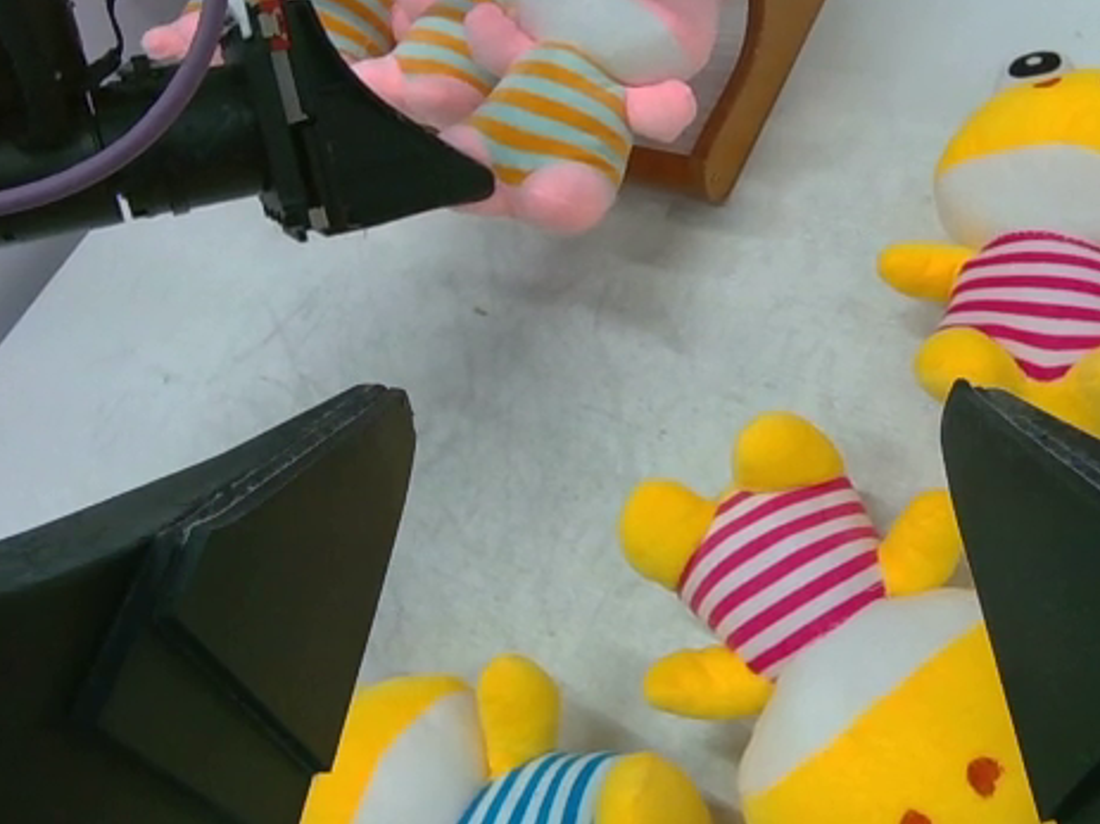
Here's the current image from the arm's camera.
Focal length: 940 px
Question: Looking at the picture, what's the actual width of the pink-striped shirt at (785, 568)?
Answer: 0.077 m.

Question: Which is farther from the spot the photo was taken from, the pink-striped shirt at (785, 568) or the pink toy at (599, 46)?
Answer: The pink toy.

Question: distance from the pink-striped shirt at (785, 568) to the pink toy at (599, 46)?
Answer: 0.256 m.

